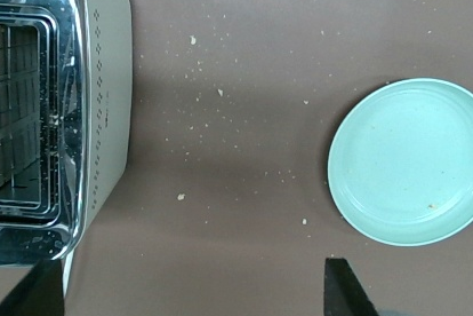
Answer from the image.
In the end effector's own frame, reaching the toaster located at (99, 107) takes a move of 3.6 in left, 1.5 in up and 7.9 in forward.
Along the gripper's pointing direction, the pale green plate located at (416, 162) lies ahead of the fingertips by 13.8 in.
Compared with the fingertips, the pale green plate located at (416, 162) sits off to the side by 9.3 in right.
